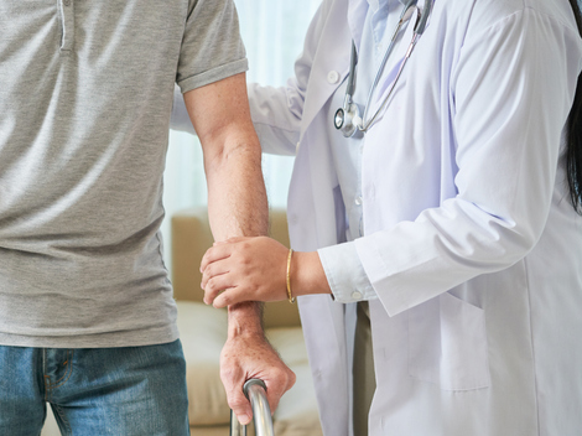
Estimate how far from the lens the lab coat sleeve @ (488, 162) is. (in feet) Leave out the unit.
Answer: 5.9
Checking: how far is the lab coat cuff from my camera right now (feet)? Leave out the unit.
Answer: 6.2
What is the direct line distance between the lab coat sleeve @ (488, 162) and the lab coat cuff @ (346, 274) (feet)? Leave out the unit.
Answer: 0.8
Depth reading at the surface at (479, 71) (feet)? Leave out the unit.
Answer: 5.9
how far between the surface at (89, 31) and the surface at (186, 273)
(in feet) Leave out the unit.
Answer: 4.4
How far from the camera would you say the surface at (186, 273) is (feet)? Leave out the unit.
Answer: 10.2
